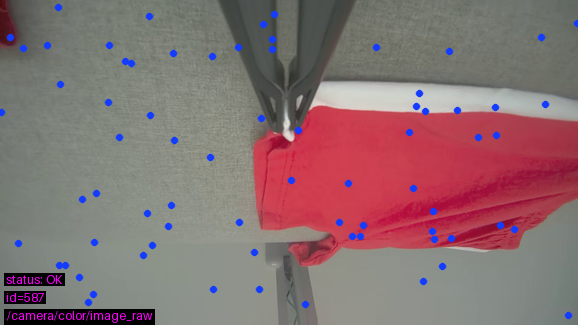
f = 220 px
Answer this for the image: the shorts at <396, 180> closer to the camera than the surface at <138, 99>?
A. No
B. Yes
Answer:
A
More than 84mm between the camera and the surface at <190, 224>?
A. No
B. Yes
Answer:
B
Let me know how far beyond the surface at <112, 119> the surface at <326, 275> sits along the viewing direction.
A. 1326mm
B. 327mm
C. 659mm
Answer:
B
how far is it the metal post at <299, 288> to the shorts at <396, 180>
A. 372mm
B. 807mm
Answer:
A
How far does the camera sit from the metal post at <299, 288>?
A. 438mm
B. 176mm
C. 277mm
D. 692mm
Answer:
A
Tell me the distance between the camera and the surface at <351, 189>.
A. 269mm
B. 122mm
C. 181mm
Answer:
C
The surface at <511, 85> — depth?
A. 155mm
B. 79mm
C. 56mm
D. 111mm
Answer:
A
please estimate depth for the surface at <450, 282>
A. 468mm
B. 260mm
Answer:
A
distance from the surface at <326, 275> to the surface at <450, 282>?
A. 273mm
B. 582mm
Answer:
A
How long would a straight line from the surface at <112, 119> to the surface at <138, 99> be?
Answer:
23mm.
